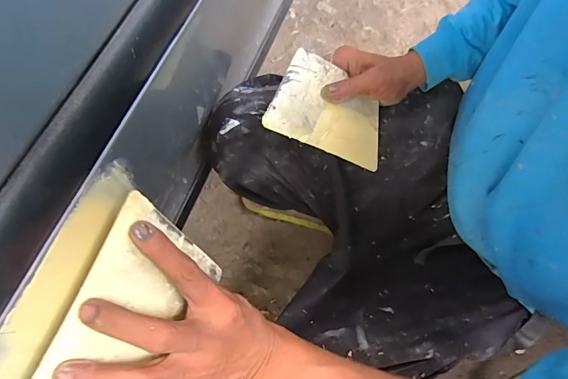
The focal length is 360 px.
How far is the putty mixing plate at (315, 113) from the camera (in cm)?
39.3
